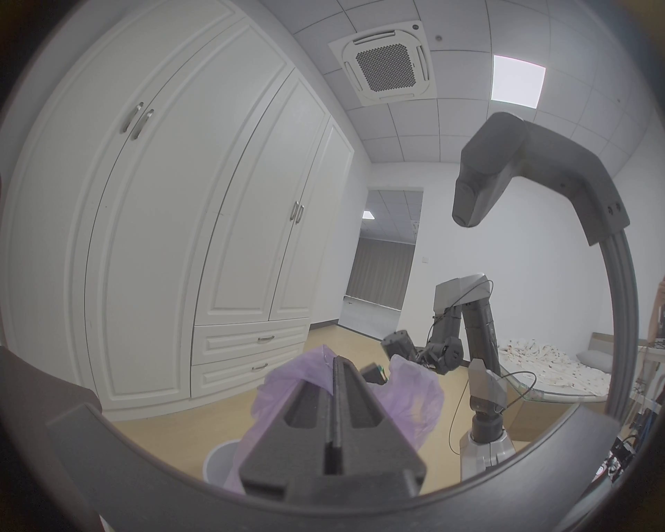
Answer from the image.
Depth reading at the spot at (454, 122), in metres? 1.57 m
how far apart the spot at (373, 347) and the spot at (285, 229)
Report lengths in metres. 1.93 m
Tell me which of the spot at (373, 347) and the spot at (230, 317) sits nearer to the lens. the spot at (230, 317)
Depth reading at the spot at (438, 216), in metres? 2.32 m
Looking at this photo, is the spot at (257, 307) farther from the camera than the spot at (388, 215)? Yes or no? no
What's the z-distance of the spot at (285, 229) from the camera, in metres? 0.90 m
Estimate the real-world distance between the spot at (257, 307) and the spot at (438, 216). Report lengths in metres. 2.59 m
